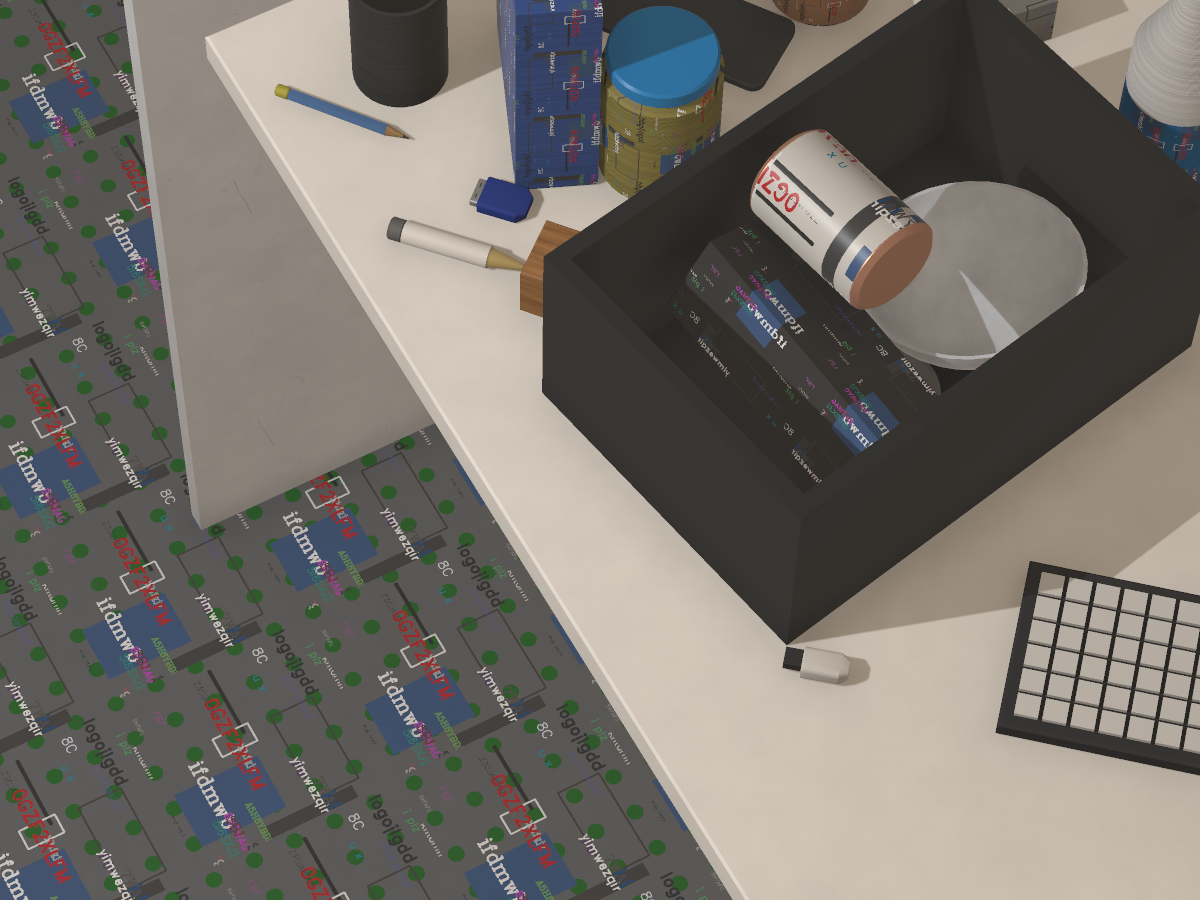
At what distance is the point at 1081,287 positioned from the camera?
2.845 m

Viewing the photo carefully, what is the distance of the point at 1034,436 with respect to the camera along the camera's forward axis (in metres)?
2.822

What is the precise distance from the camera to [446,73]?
301.4 cm

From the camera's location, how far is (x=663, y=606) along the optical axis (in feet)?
9.166

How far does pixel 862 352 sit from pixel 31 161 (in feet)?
4.929

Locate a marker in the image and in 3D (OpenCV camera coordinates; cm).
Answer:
(449,245), at (-10.7, -14.5, 292.6)

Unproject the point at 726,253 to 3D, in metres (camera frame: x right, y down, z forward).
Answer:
(0.085, -0.133, 2.781)

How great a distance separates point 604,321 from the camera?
106.86 inches

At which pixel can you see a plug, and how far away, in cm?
[818, 664], 275.4 cm

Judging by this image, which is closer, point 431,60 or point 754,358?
point 754,358

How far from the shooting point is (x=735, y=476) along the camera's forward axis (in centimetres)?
268.4

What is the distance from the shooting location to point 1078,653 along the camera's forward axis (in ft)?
9.070

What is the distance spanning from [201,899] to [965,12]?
121.8cm

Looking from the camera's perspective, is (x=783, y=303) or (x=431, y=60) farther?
(x=431, y=60)

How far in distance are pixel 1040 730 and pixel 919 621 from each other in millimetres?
118

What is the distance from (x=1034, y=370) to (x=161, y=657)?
1281mm

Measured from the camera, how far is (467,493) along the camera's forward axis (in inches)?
152.76

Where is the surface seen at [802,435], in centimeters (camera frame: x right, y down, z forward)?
(13.7, -1.0, 278.6)

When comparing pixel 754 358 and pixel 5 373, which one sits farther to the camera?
pixel 5 373
